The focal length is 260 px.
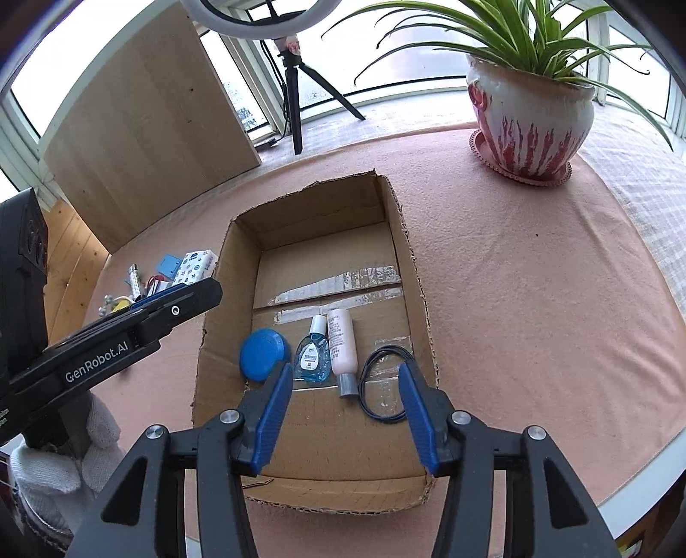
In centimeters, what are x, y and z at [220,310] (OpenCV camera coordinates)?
(-11.3, 1.3, 22.5)

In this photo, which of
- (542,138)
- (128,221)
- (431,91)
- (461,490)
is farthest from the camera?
(128,221)

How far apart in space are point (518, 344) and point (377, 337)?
125 mm

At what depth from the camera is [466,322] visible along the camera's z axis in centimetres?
20.9

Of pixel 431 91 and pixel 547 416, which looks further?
pixel 431 91

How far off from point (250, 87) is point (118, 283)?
1.728 ft

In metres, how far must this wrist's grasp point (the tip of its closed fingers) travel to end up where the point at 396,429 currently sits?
0.095

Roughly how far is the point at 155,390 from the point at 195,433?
307 mm

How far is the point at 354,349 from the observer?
0.679 ft

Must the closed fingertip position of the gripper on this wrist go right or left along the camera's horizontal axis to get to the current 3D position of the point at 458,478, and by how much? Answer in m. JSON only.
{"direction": "right", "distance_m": 0.029}

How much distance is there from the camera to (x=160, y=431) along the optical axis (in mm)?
65

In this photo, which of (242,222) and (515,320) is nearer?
(515,320)

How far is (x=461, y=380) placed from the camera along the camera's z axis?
19.0 cm

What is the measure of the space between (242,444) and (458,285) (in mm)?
215

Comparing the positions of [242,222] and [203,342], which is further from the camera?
[242,222]

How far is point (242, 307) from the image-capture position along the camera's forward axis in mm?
257

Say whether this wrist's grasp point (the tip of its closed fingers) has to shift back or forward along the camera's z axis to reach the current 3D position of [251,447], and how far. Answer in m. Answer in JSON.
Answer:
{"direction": "back", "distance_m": 0.060}

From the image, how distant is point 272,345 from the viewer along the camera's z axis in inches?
9.02

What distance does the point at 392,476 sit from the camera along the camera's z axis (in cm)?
16.8

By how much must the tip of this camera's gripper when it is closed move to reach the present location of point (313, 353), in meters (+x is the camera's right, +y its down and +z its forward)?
(-0.027, 0.012, 0.096)

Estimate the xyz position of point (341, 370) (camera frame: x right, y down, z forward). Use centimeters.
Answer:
(-0.2, 5.6, 19.8)

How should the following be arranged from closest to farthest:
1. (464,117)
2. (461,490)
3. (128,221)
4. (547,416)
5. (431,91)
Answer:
1. (461,490)
2. (547,416)
3. (464,117)
4. (431,91)
5. (128,221)

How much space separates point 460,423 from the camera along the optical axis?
73 mm

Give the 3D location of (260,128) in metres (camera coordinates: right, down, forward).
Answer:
(-0.198, -0.400, 0.513)

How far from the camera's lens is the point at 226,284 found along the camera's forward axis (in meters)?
0.240

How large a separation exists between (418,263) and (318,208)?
0.386ft

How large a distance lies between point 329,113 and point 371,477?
62.9cm
